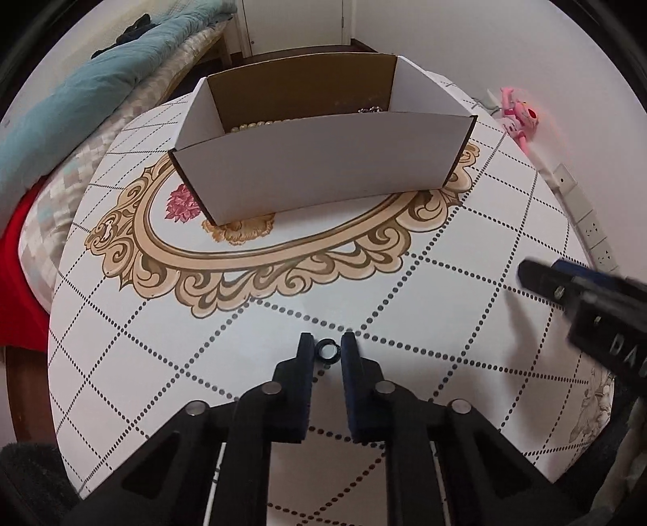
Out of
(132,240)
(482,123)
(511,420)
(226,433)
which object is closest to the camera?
(226,433)

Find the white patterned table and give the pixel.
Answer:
(445, 291)

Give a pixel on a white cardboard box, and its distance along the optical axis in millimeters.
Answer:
[323, 170], 135 millimeters

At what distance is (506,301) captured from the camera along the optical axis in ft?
0.441

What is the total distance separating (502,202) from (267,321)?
0.688ft

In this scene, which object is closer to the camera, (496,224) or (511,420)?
(511,420)

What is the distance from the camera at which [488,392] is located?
113 mm

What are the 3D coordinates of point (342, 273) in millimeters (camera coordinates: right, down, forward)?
(10, -1, 144)

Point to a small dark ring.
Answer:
[326,350]

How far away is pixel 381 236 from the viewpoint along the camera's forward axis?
154mm

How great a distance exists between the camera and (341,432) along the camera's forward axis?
4.29 inches

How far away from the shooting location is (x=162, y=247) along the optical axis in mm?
154

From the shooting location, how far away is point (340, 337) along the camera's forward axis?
0.129 metres

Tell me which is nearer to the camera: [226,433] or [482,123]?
[226,433]

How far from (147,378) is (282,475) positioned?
10.0cm

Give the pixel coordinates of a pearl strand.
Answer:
(259, 124)

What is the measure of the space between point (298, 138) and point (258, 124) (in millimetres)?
119

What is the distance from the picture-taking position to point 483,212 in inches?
6.44

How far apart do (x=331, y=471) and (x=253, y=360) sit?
0.244 ft

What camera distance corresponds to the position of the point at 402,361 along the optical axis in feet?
0.405

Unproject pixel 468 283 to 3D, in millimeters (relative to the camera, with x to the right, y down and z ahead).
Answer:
(92, 6, 140)
